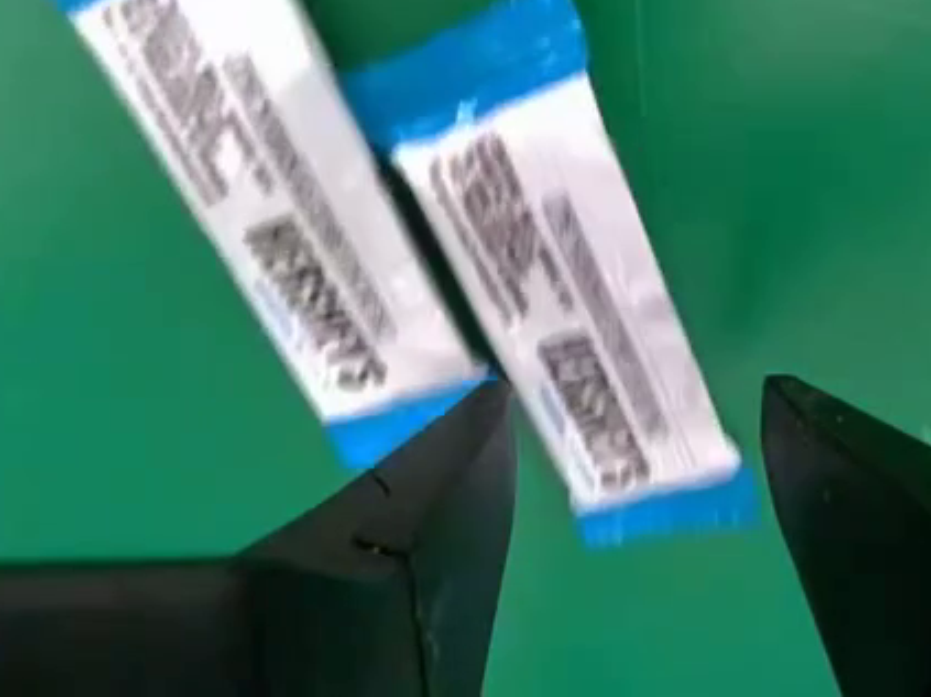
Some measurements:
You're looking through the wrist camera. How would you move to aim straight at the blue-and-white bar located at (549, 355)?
13 millimeters to the left and 7 millimeters up
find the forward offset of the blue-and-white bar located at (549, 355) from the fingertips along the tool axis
9 millimeters
